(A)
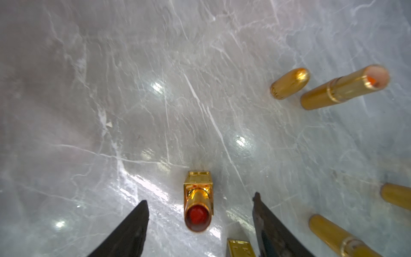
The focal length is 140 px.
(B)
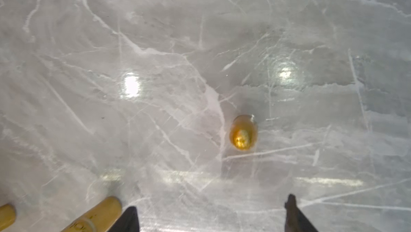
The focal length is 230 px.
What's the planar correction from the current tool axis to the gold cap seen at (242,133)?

Right: 1.7 cm; up: 0.5 cm.

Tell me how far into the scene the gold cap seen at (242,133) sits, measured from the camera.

Around 13.5 cm.

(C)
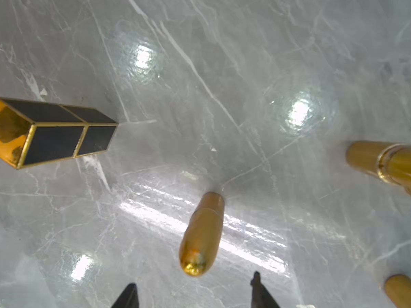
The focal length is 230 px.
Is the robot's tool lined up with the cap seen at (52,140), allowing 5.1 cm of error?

No.

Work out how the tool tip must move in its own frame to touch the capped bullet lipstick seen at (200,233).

Right: 0.2 cm; up: 1.3 cm; forward: 2.1 cm.

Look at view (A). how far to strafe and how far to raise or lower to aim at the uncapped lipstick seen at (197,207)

Left: 0.3 cm; up: 0.7 cm.

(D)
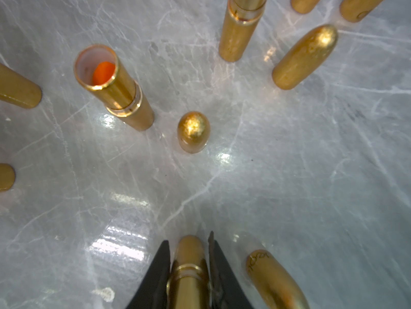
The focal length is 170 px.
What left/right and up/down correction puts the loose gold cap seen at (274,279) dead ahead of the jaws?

Right: 4.2 cm; down: 0.5 cm.

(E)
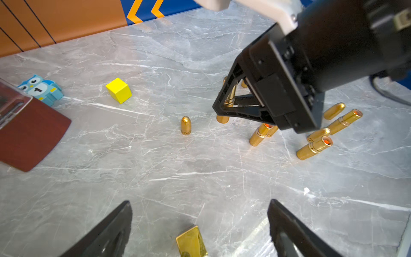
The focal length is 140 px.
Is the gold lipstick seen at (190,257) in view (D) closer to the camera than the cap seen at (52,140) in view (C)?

Yes.

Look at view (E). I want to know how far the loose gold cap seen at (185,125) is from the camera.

Around 24.9 cm.

